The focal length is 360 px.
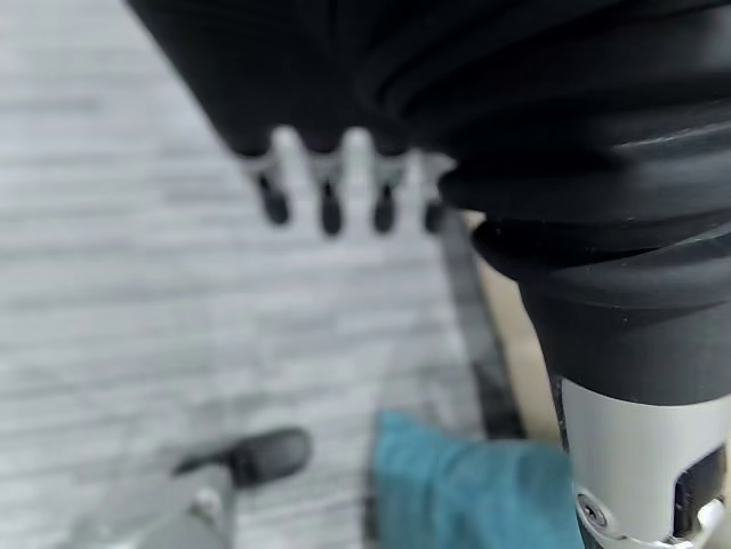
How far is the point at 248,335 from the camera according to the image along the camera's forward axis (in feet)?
1.864

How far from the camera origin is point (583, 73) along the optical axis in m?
0.053

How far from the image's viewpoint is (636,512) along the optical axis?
0.365 feet

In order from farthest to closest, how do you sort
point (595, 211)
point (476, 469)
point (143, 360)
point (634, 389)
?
point (143, 360) → point (476, 469) → point (634, 389) → point (595, 211)

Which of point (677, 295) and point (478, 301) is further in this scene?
point (478, 301)

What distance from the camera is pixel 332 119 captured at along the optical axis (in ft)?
0.304

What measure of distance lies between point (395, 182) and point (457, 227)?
573 millimetres

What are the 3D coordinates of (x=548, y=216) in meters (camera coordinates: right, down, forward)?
(0.032, -0.014, 0.066)

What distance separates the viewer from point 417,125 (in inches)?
2.98

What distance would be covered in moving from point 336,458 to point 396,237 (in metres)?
0.384

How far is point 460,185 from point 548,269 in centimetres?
2.6

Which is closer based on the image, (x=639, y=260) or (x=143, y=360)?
(x=639, y=260)

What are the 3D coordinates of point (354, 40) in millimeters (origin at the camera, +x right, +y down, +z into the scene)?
(-3, -47, 66)

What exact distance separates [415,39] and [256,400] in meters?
0.555

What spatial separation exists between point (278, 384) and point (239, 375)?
0.060 meters

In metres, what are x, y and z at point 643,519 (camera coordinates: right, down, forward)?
(0.086, 0.071, 0.113)

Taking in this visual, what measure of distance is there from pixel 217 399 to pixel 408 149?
524 mm

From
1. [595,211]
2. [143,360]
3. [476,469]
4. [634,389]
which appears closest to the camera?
[595,211]

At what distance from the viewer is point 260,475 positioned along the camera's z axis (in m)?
0.514

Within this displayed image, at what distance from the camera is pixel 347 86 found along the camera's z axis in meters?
0.080

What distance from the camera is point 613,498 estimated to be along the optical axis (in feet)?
0.364

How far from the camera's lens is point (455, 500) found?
35.1cm

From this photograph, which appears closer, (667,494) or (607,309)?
(607,309)
